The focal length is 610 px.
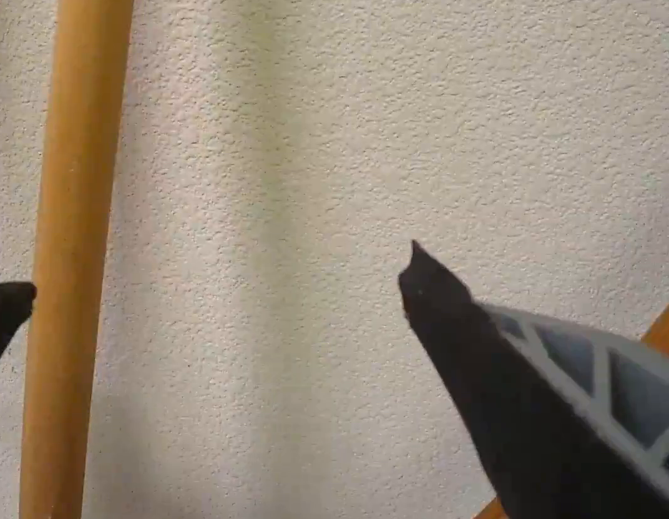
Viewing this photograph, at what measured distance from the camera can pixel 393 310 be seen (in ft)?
1.156

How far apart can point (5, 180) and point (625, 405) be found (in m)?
0.362

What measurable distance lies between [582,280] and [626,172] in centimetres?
6.0

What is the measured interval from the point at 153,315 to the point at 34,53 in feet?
0.582

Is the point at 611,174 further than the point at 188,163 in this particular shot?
No

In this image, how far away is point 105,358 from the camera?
40.7 centimetres

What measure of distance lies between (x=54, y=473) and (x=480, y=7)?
0.943ft

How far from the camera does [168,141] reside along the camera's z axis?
32.1 centimetres

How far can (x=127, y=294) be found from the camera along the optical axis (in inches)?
14.86

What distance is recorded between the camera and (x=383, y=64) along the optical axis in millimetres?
286

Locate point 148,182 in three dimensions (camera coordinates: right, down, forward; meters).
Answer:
(-0.104, -0.041, 0.336)

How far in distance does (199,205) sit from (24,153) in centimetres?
11.6

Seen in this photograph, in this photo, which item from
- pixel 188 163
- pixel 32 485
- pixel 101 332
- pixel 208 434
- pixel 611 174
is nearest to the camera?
pixel 32 485

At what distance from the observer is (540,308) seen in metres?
0.339

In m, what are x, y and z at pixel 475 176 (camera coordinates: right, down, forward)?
(0.071, -0.039, 0.308)

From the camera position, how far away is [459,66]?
0.927ft

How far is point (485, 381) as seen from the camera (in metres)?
0.098

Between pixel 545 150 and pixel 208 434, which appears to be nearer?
pixel 545 150

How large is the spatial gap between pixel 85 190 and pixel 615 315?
271 millimetres

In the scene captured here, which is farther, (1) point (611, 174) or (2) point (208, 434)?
(2) point (208, 434)

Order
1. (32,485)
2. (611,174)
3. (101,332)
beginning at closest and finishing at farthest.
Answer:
(32,485)
(611,174)
(101,332)

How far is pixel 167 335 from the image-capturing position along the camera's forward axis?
38.7 centimetres

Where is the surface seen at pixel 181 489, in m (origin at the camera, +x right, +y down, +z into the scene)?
(-0.108, 0.172, 0.457)
